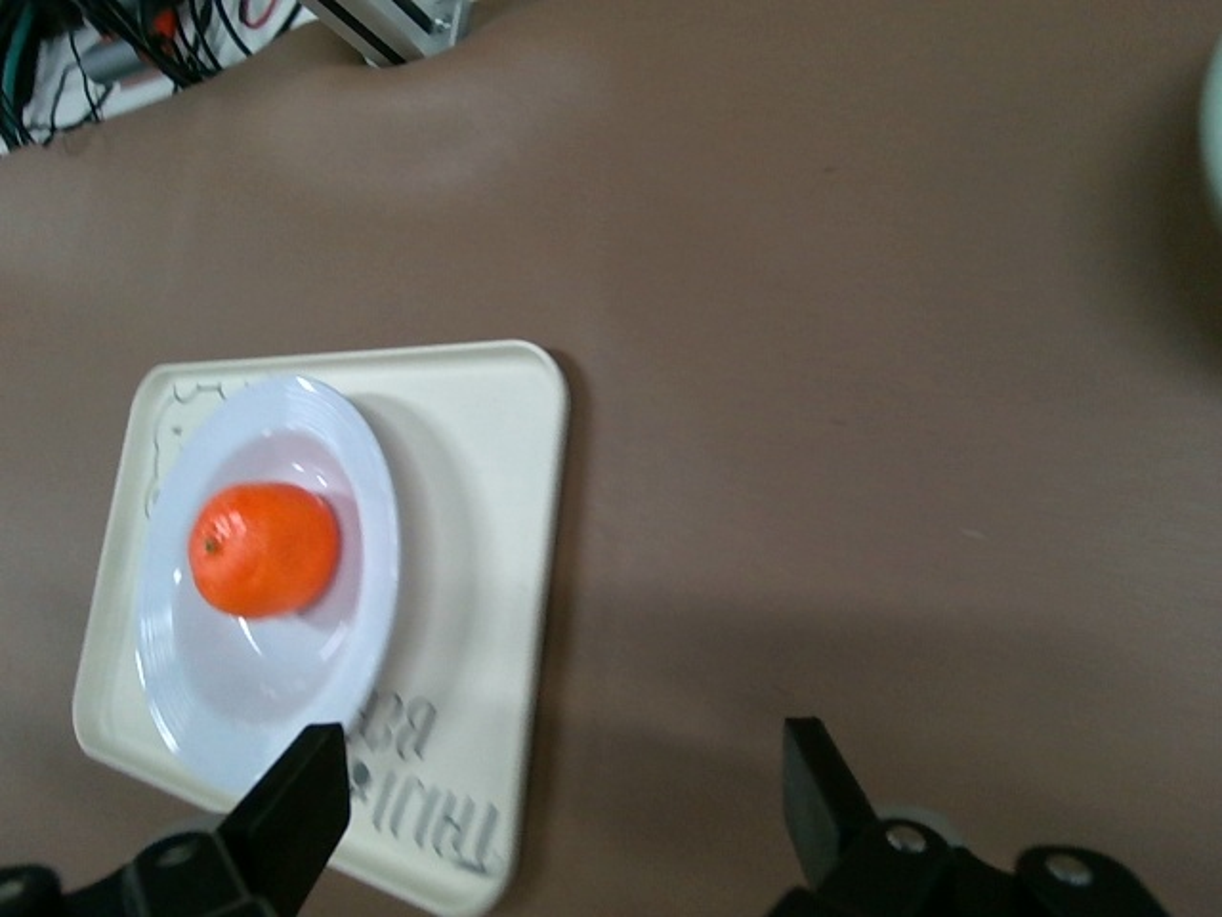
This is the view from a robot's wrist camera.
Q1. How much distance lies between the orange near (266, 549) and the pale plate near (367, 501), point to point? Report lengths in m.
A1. 0.054 m

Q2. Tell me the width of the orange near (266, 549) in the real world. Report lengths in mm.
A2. 74 mm

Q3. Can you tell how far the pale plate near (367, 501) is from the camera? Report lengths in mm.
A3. 389 mm

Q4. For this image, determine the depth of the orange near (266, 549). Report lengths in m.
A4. 0.365 m

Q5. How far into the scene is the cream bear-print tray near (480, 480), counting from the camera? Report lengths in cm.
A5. 37.1 cm

